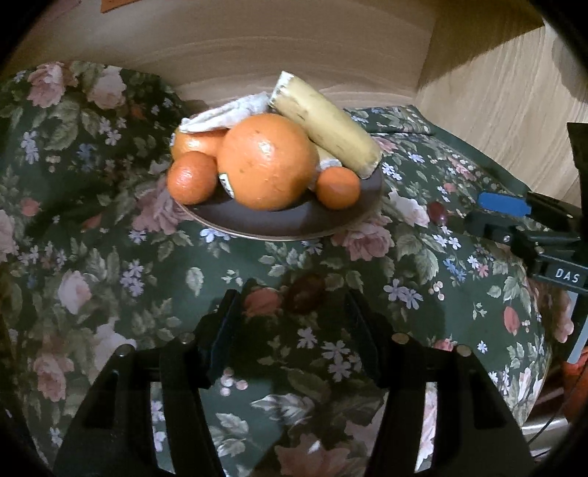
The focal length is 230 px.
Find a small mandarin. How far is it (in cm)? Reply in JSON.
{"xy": [337, 191], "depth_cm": 15.3}
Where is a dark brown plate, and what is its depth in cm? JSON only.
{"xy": [307, 221], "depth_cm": 15.6}
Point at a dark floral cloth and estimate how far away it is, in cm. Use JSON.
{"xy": [105, 264], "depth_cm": 12.5}
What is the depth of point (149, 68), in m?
0.166
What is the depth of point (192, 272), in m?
0.136
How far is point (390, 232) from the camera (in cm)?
17.0
